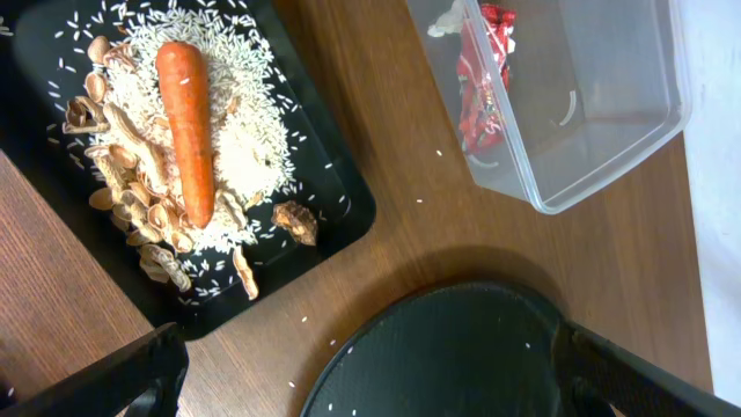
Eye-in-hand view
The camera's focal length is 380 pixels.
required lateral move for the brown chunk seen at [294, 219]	Left
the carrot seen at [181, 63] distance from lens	249 mm
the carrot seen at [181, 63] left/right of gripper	Left
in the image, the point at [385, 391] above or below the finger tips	Below
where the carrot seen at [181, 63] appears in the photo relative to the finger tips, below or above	Above
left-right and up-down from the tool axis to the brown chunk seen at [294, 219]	62 mm left; 70 mm down
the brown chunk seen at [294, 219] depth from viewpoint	306 mm
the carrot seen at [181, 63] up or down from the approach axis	Up
